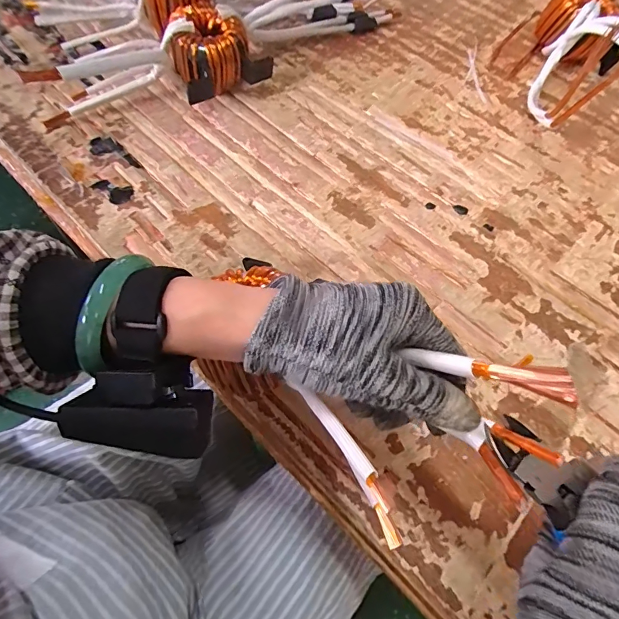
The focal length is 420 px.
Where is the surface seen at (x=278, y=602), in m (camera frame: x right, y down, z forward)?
(-0.025, 0.237, 0.360)

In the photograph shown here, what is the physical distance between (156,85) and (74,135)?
0.348 feet

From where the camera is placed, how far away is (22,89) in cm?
46.6

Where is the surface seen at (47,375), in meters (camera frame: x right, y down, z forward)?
(-0.144, 0.036, 0.231)

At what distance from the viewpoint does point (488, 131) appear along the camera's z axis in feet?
1.518

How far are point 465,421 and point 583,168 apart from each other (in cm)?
38.4

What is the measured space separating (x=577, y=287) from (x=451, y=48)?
0.350 m

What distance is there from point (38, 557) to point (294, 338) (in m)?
0.288

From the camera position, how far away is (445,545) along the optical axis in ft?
0.937

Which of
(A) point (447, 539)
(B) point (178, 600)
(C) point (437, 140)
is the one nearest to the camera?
(A) point (447, 539)

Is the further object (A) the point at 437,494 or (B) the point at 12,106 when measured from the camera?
(B) the point at 12,106

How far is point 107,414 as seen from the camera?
0.678 ft

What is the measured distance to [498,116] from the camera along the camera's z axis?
47.6 cm

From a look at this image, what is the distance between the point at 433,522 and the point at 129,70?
0.508 meters

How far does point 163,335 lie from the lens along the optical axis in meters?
0.210

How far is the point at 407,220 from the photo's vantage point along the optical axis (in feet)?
1.315

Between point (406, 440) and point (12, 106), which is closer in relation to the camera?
point (406, 440)

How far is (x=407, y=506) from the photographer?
0.962 ft

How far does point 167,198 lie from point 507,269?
1.070ft

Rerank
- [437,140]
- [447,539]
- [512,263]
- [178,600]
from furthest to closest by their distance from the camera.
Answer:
[437,140], [512,263], [178,600], [447,539]

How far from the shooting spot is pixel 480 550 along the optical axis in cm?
28.7

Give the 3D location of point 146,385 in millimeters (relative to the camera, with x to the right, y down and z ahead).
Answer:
(-77, 35, 201)

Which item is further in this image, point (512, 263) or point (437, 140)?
point (437, 140)
